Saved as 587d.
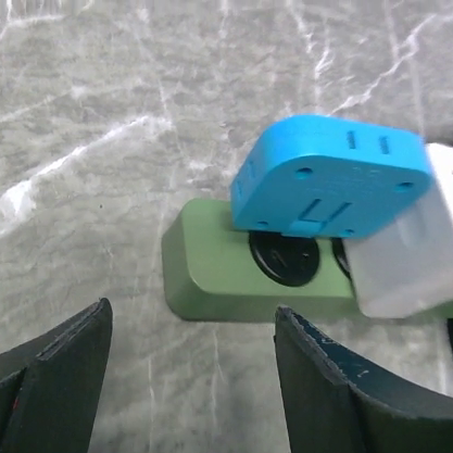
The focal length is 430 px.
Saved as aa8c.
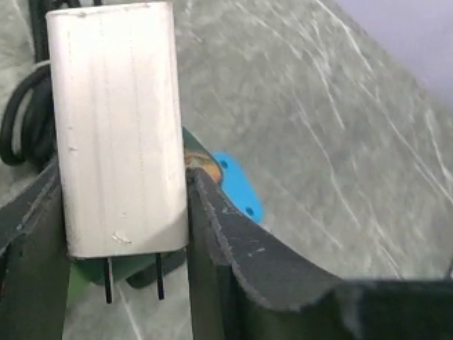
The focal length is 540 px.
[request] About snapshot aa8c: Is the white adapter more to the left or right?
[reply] left
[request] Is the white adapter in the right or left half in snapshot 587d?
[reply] right
